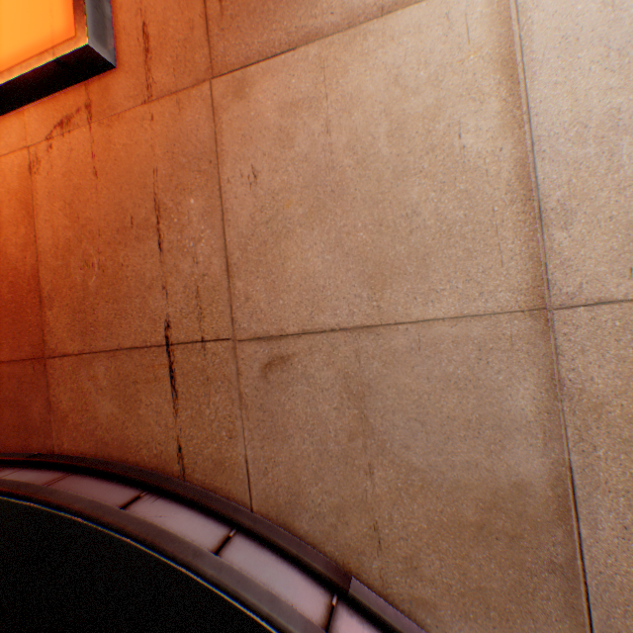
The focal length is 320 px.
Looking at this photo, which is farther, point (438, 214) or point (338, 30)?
point (338, 30)

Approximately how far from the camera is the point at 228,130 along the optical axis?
1.78 meters

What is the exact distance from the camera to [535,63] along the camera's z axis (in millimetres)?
1355

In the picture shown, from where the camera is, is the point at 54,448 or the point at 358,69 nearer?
the point at 358,69

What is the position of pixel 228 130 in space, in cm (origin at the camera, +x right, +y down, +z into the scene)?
(-49, -105, 178)

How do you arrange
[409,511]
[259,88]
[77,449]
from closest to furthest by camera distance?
[409,511] < [259,88] < [77,449]

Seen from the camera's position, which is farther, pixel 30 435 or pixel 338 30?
pixel 30 435

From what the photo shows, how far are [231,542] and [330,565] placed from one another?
18.8 inches

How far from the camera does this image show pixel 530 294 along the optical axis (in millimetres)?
1367

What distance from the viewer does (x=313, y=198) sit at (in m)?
1.64

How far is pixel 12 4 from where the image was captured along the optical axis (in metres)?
1.99

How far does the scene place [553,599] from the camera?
1353 mm

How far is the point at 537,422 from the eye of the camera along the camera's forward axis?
4.48 feet

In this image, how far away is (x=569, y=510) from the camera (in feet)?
4.38

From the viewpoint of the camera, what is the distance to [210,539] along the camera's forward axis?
1477 mm

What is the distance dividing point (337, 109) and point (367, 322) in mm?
1090

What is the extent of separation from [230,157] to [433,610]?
2515 mm

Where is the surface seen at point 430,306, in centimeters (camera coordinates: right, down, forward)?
(54, -5, 148)

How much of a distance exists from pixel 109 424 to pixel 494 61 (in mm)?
2871

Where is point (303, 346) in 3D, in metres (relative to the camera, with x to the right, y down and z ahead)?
(-0.07, 0.16, 1.66)

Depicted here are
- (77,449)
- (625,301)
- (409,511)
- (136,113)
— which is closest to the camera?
(625,301)

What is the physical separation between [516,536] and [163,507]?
167 centimetres

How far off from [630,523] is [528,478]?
38 cm
